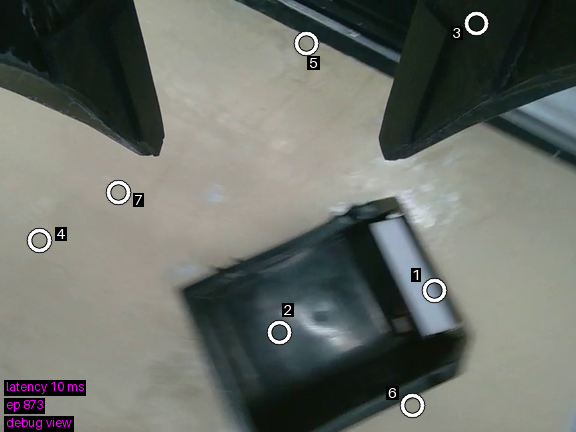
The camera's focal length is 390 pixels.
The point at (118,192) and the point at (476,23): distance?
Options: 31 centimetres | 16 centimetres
31 centimetres
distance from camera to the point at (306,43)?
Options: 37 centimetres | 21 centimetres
37 centimetres
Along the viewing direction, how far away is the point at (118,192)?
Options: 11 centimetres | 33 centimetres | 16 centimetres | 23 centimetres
33 centimetres
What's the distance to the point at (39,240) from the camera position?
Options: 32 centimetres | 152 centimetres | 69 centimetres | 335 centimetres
32 centimetres
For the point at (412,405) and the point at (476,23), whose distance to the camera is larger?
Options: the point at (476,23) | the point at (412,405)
the point at (412,405)
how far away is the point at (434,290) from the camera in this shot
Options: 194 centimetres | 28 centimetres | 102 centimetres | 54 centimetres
28 centimetres
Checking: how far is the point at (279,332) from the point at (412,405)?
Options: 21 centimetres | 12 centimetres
12 centimetres
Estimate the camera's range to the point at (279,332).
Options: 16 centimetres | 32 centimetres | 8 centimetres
32 centimetres
